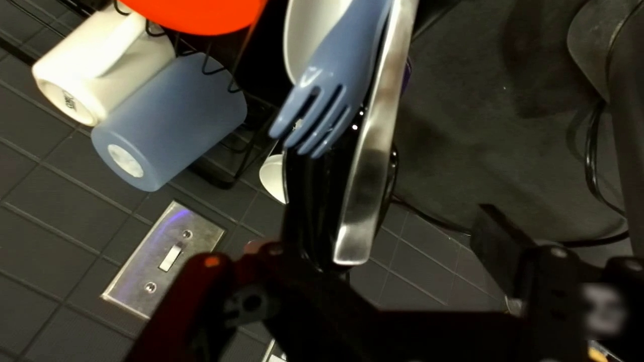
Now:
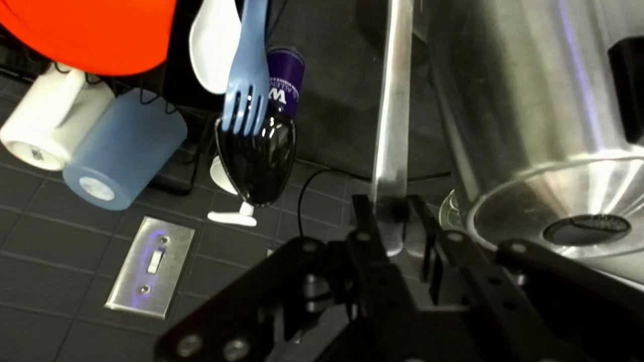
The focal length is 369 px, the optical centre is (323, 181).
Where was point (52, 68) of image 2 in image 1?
[112, 6]
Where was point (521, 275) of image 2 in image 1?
on the gripper
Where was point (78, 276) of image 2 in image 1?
[81, 253]
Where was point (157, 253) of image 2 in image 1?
[175, 248]
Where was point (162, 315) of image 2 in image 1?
hidden
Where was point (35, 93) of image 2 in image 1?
[87, 30]
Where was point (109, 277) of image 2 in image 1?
[114, 263]
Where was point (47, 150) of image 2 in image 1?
[80, 101]
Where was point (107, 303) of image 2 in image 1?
[104, 293]
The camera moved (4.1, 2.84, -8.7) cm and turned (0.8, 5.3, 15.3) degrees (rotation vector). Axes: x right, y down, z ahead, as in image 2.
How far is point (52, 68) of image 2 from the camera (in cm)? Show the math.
Same point in image 1: (112, 6)
Lens distortion: small
Without the rotation = (112, 6) rotated by (-0.8, -5.3, -15.3) degrees = (24, 71)
Parallax in x = 24 − 52 = -28 px
Pixels from centre = 24 − 323 = -299 px
Depth = (focal length × move right − pixels from centre × move ahead) ÷ parallax = (369 × 4.1 − (-299) × (-8.7)) ÷ (-28) = (1512.9 − 2601.3) ÷ (-28) = -1088.4 ÷ (-28) = 38.9 cm
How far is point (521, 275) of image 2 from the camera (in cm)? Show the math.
Same point in image 1: it moves with the camera, so can't triangulate
Depth by eye ≈ 11.4 cm
